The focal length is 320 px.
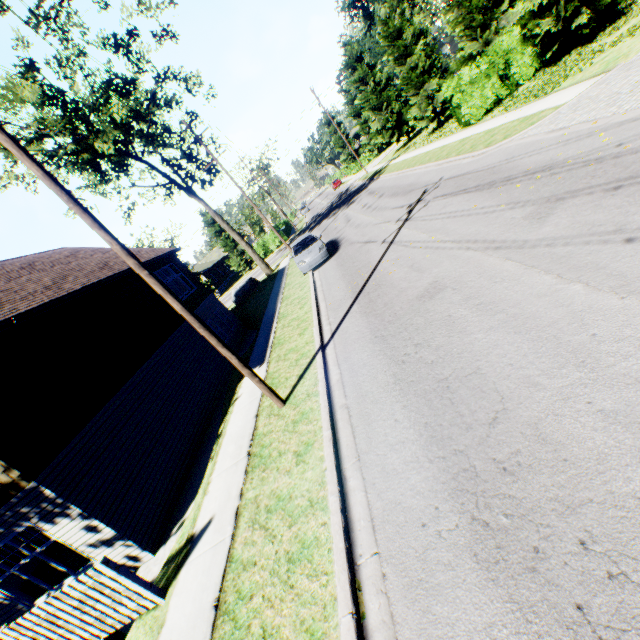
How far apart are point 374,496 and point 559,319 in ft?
11.1

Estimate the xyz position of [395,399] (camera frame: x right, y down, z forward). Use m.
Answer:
(1.24, 1.31, 5.26)

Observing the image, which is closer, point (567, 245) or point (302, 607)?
point (302, 607)

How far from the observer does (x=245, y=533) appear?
5.02m

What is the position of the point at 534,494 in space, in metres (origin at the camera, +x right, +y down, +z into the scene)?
(2.00, 1.63, 2.99)

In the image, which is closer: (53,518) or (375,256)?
(53,518)

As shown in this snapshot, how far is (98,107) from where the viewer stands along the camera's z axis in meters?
19.8

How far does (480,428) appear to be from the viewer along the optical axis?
3.86m

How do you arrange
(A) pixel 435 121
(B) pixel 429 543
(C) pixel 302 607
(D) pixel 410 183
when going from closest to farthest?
(B) pixel 429 543 → (C) pixel 302 607 → (D) pixel 410 183 → (A) pixel 435 121

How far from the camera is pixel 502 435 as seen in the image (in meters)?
3.61

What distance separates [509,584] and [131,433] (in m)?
10.5

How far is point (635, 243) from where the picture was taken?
14.5 feet

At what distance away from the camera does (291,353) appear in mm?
9781

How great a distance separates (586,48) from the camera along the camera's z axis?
15.1 meters

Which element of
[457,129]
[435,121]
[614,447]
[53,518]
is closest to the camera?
[614,447]

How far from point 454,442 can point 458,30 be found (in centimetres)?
3080

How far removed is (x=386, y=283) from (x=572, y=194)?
450 centimetres

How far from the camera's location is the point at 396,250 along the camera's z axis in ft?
35.9

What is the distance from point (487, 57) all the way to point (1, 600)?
29.7 meters

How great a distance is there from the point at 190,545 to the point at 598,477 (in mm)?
6205

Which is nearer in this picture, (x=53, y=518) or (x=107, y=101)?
(x=53, y=518)

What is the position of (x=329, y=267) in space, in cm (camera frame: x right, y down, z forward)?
(47, -259, 1579)

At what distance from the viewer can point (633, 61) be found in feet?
31.9
